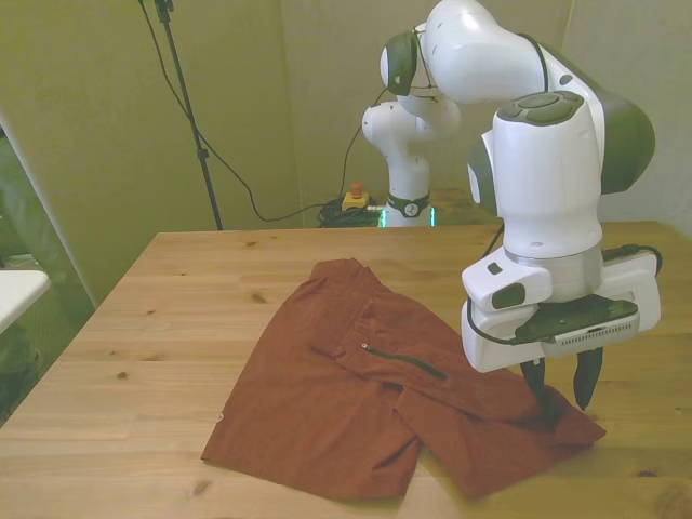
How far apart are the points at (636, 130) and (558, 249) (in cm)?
15.1
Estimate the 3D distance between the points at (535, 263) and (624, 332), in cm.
13.9
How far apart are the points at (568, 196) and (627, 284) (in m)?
0.133
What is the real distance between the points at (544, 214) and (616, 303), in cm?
14.2
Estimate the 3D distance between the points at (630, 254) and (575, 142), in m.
0.151
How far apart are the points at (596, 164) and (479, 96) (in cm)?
28.1
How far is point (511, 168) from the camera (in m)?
0.363
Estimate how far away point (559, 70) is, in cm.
50.2
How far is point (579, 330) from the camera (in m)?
0.427
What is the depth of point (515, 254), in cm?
39.8
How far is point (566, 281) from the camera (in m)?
0.379
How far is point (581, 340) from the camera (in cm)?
43.1
